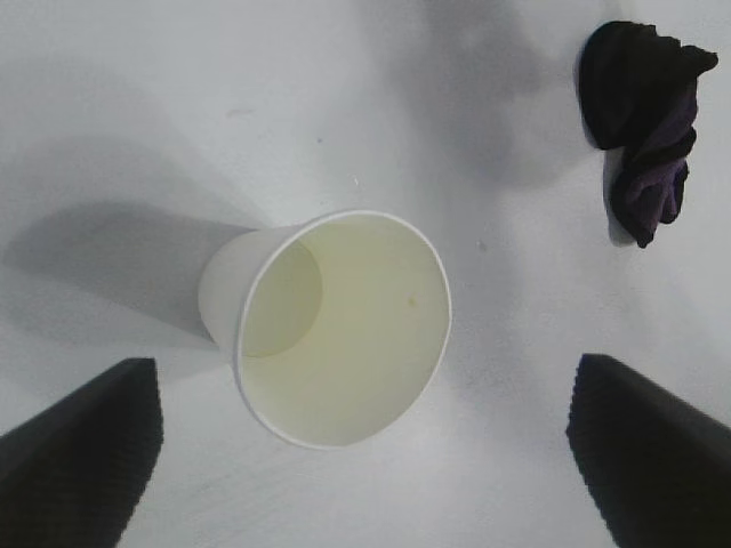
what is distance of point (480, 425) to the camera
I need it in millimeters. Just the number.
299
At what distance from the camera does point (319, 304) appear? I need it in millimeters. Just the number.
243
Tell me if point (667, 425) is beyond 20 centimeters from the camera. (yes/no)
No
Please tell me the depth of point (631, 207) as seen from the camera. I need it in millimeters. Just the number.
336
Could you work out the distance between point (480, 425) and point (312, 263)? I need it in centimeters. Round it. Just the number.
13
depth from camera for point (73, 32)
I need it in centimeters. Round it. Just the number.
19
